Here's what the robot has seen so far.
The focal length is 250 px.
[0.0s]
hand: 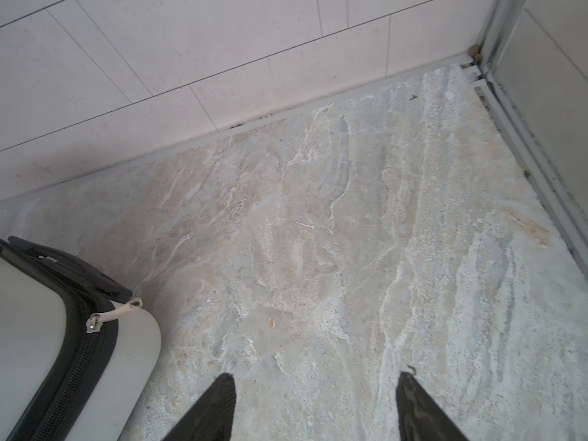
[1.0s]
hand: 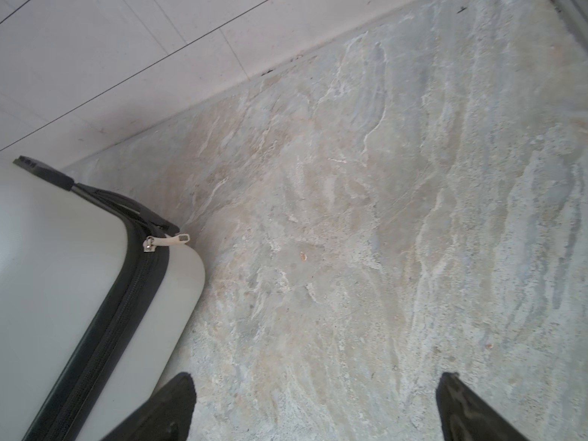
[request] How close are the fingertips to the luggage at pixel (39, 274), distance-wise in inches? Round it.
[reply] Something like 9 in.
